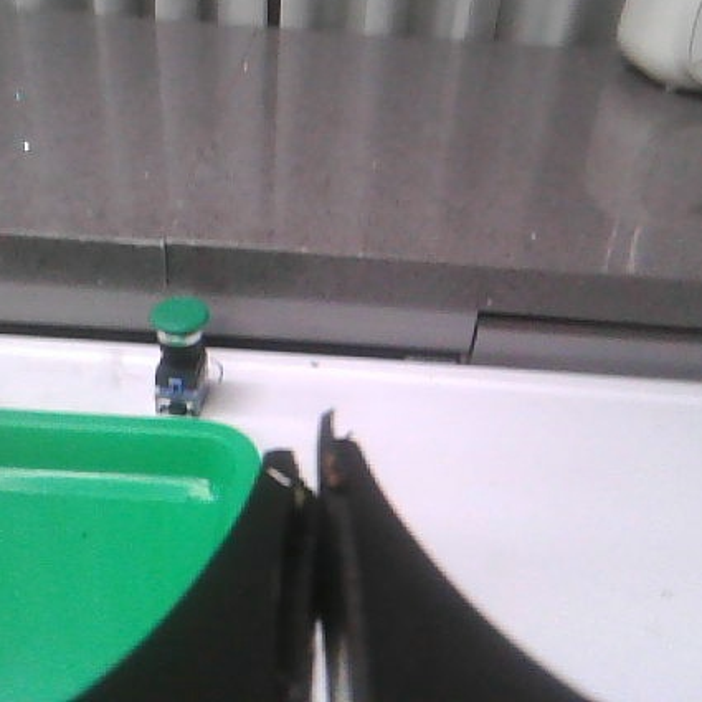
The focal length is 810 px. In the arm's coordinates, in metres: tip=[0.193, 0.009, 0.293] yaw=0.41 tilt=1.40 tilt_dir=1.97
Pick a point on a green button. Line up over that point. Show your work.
Green button: pixel (177, 314)
Going straight down, the gripper lands: below the image
Gap right in the image ≈ -0.080 m
Gap up in the image ≈ 0.355 m
Image right, in the arm's axes = (cos(yaw), sin(yaw)) = (cos(0.41), sin(0.41)) = (0.917, 0.399)
Image up, in the arm's axes = (-sin(yaw), cos(yaw)) = (-0.399, 0.917)
Move = gap right × image right + gap up × image up = -0.080 × (0.917, 0.399) + 0.355 × (-0.399, 0.917) = (-0.215, 0.294) m
Target = tip + move = (0.193, 0.009) + (-0.215, 0.294) = (-0.022, 0.303) m
Length of the move = √((-0.215)² + 0.294²) = 0.364 m
Lined up before the move (within 0.02 m)? 0.364 ≥ 0.02, so no
